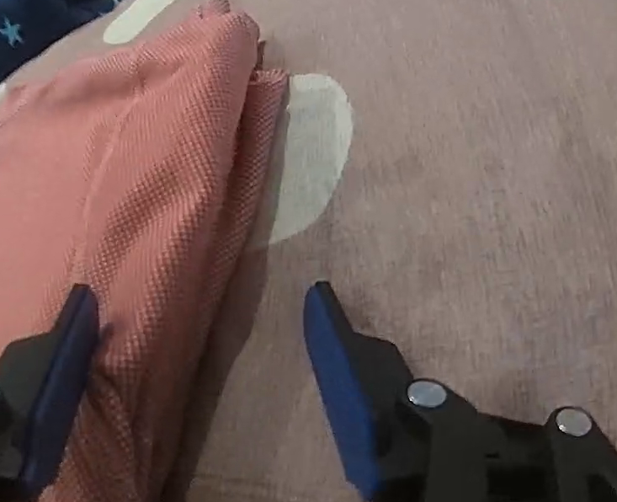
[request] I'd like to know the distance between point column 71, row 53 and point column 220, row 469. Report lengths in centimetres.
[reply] 28.8 centimetres.
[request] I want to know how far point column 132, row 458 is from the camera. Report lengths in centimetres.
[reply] 9.9 centimetres.
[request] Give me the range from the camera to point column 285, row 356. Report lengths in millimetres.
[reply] 114 millimetres.
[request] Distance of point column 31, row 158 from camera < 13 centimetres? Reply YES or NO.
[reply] NO.
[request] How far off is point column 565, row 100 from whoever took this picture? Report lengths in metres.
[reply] 0.110 metres.
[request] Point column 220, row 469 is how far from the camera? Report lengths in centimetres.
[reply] 10.4 centimetres.
